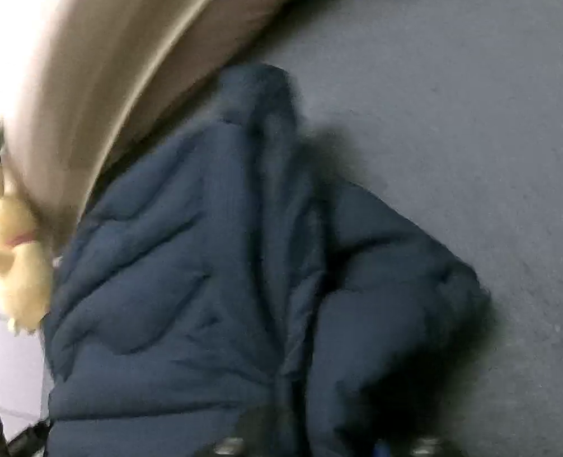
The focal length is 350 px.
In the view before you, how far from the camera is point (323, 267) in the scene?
14.7 cm

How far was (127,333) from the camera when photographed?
174 mm

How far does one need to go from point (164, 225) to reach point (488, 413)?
0.644 ft

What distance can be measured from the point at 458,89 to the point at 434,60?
0.043 m

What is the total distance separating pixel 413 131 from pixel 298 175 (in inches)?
3.31

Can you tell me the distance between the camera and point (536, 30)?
0.523 feet

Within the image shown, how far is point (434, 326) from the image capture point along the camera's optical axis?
109 mm

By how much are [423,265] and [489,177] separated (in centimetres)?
6.5

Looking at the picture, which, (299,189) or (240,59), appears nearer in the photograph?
(299,189)

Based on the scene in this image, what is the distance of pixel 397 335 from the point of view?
10.4 cm

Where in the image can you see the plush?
(13,263)

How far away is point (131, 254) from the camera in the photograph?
203 mm

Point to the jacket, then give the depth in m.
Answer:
(184,286), 0.179 m

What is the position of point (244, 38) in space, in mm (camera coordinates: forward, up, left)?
(425, 266, 57)

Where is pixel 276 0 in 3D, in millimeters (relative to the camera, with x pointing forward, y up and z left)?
(383, 304, 16)

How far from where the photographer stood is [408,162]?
0.612 ft

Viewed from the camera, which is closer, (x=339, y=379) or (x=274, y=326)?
(x=339, y=379)

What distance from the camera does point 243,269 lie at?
15.3cm

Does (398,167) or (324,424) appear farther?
(398,167)
